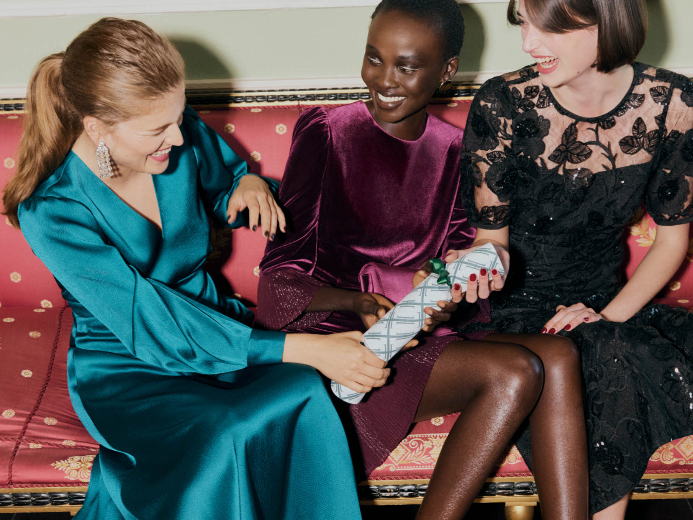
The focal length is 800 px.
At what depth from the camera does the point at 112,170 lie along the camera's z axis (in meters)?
1.64

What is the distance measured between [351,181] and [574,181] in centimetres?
51

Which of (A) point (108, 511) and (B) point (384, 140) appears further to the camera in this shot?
(B) point (384, 140)

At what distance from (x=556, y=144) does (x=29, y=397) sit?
1322 mm

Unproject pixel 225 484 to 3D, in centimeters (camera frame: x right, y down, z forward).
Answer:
(-21, 40, 141)

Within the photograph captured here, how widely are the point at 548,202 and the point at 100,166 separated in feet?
3.25

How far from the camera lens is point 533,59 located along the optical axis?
230 centimetres

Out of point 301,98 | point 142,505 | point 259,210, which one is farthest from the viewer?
point 301,98

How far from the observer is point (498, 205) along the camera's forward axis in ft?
6.04

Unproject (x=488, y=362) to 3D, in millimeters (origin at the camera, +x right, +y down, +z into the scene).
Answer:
(277, 200, 1569)

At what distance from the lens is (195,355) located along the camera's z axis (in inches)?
63.4

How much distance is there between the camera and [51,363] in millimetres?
1945

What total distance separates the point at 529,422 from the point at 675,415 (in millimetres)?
305

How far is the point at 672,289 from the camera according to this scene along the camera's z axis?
224cm

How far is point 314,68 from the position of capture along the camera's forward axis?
2.31m

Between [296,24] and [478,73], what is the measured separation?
1.76 ft

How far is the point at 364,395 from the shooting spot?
5.38 ft

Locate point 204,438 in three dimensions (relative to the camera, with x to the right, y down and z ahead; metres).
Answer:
(-0.25, 0.32, 1.42)

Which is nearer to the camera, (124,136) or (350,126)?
(124,136)

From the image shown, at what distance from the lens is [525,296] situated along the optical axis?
191 cm

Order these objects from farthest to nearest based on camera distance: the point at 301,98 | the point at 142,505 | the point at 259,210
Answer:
1. the point at 301,98
2. the point at 259,210
3. the point at 142,505

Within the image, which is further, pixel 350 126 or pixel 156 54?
pixel 350 126

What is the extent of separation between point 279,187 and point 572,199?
0.69 m
